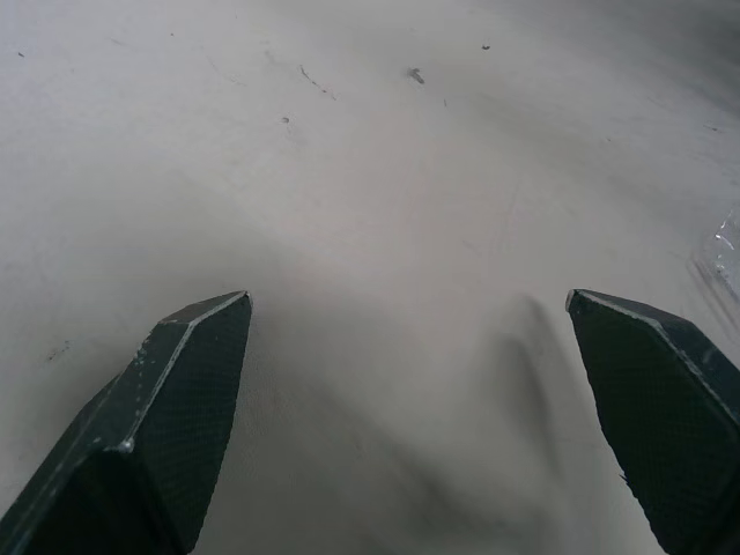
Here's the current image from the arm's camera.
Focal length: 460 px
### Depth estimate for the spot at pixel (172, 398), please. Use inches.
Around 2.5 inches

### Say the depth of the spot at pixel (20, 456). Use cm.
Around 8.3 centimetres

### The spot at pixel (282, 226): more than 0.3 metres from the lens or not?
Nope

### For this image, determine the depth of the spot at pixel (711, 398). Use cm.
Around 6.0 centimetres

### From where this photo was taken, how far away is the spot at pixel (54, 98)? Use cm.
Around 12.5 centimetres

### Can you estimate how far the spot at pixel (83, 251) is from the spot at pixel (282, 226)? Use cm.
Around 4.6 centimetres

